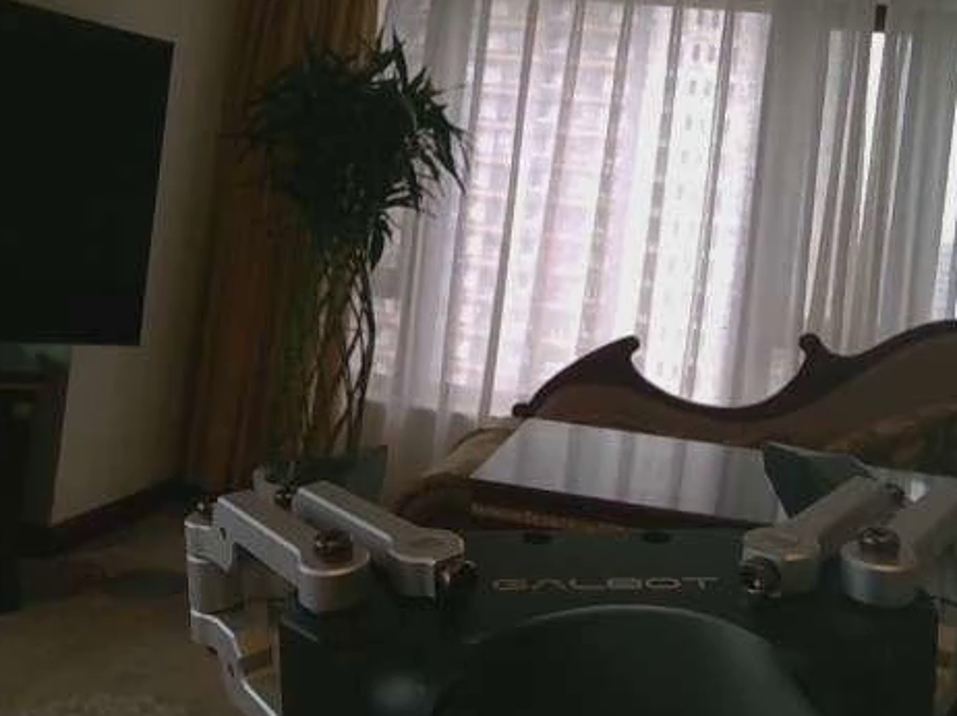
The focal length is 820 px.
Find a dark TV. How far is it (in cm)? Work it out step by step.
Pixel: (15, 112)
Opposite edges: (17, 339), (20, 4)
Apparent size = √((20 − 17)² + (339 − 4)²) = 335 px
Actual size ≈ 89.4 cm
Distance from the camera = focal length × actual size ÷ apparent size = 820 × 89.4 ÷ 335 = 218.8 cm
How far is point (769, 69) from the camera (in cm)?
303.9
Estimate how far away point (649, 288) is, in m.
3.08
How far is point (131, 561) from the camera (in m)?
2.52
